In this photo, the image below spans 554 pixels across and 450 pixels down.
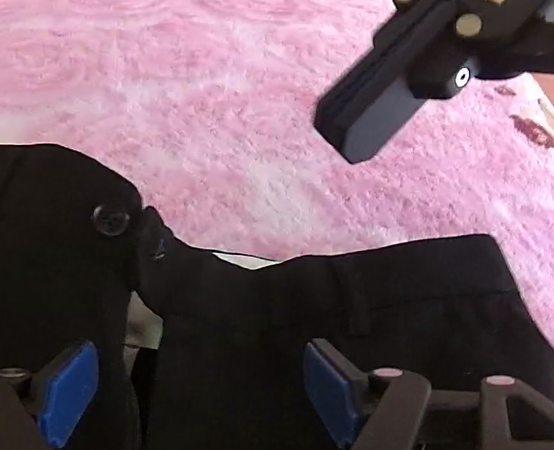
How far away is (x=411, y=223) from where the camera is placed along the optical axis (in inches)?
12.73

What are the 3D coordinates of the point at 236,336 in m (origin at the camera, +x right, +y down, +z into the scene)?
(-0.017, 0.048, 0.218)

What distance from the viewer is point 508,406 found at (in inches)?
3.44

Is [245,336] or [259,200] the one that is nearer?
[245,336]

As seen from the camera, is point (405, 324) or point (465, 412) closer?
point (465, 412)

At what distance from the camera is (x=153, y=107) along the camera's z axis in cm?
34.7

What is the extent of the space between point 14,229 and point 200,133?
160 millimetres

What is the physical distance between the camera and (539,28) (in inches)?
4.02

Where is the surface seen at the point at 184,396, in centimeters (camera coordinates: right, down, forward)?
(-3.6, 6.8, 19.6)

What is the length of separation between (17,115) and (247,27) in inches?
9.28

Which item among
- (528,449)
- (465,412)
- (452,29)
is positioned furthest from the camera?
(452,29)

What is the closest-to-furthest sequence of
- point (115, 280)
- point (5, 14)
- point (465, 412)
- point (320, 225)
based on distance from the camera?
1. point (465, 412)
2. point (115, 280)
3. point (320, 225)
4. point (5, 14)

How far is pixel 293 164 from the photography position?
0.34 meters

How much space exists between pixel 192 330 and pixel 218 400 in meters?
0.03

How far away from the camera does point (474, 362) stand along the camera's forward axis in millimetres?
216

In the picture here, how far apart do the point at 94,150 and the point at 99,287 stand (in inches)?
4.95

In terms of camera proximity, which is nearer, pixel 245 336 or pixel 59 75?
pixel 245 336

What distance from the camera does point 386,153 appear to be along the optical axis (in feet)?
1.20

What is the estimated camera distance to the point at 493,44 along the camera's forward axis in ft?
0.35

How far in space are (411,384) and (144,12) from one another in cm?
42.5

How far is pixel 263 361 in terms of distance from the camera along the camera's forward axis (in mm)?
212

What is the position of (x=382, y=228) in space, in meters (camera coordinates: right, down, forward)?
(0.065, 0.002, 0.315)

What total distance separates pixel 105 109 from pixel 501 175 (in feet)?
1.00
